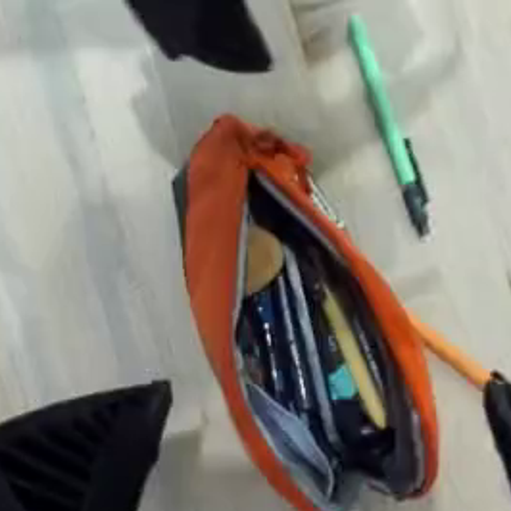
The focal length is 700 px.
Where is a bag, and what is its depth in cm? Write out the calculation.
Position in the image: (333, 444)
Edges: (224, 116), (366, 485)
Apparent size = √((366 − 224)² + (485 − 116)²) = 395 px
True size ≈ 21.7 cm
Depth = focal length × true size ÷ apparent size = 700 × 21.7 ÷ 395 = 38.5 cm
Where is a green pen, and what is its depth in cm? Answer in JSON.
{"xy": [400, 152], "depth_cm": 44.2}
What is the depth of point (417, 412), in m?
0.36
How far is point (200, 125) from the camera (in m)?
0.43
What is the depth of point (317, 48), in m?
0.45
